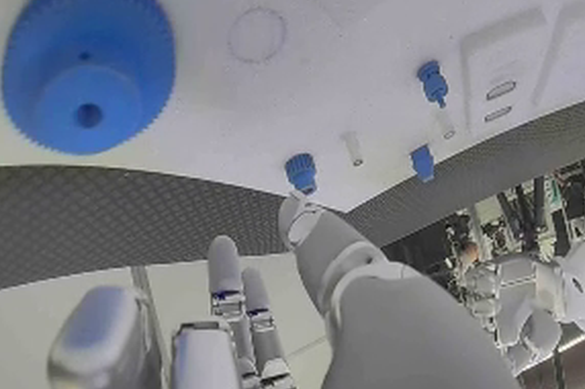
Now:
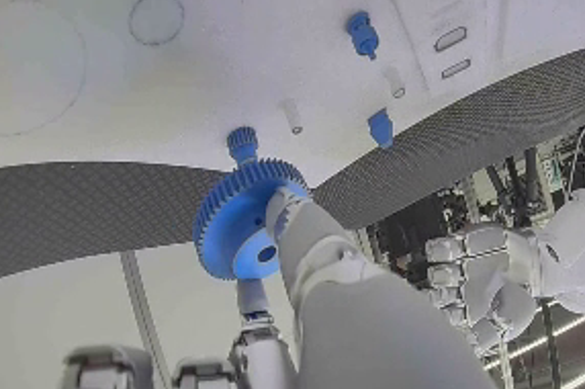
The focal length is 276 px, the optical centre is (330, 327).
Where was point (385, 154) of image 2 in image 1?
[417, 183]
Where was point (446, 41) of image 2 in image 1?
[497, 92]
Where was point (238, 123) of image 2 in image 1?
[300, 150]
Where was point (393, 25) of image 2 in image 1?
[457, 75]
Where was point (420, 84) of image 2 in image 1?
[464, 125]
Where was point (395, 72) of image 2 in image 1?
[446, 115]
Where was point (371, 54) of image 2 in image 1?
[440, 101]
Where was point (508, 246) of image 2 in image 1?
[536, 276]
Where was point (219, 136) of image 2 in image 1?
[278, 160]
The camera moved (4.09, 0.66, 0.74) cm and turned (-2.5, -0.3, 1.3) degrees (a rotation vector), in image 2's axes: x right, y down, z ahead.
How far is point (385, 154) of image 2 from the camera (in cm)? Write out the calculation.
Match in image 1: (417, 183)
Lens distortion: too large to triangulate
Depth ≈ 32.0 cm
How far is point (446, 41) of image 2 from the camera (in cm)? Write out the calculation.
Match in image 1: (497, 92)
Lens distortion: too large to triangulate
Depth ≈ 13.5 cm
